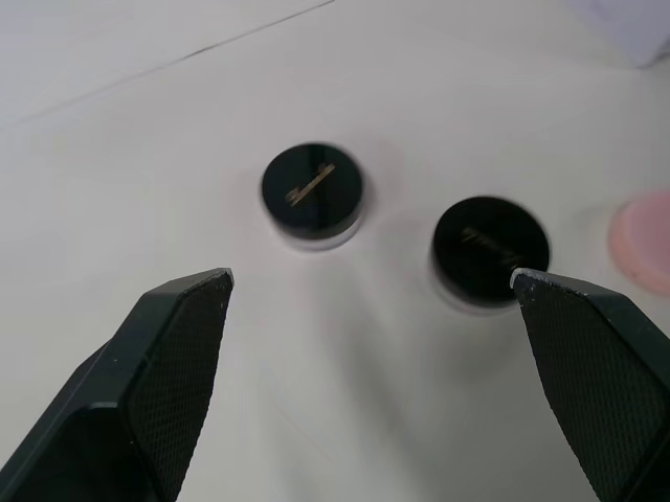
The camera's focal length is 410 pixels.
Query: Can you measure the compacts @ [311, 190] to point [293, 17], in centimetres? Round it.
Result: Approximately 17 cm
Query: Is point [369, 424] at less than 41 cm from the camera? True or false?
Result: True
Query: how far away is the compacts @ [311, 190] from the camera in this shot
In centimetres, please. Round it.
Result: Approximately 20 cm
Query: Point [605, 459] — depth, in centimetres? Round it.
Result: Approximately 7 cm
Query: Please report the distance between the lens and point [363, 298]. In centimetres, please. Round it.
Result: Approximately 20 cm
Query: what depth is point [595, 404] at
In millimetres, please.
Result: Approximately 70 mm
